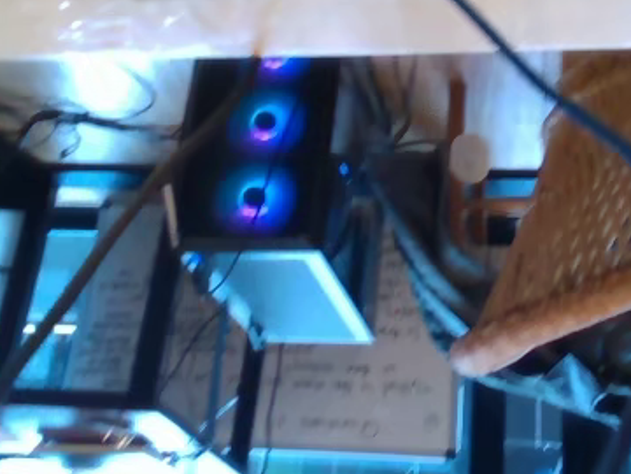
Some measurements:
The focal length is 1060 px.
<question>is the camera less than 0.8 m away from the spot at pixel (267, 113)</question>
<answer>nope</answer>
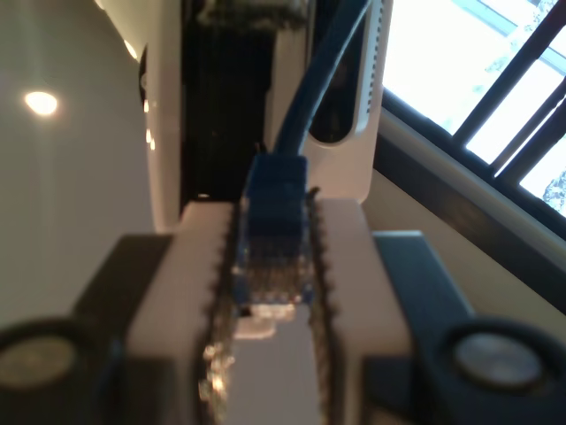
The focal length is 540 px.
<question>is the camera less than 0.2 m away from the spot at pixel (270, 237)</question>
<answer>yep</answer>
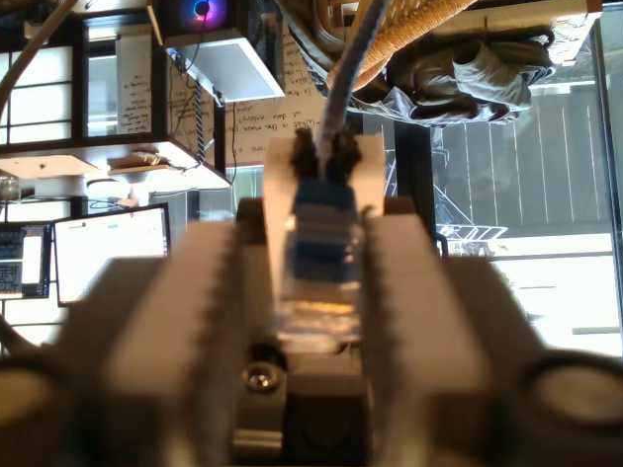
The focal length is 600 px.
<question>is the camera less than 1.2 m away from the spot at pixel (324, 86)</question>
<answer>nope</answer>
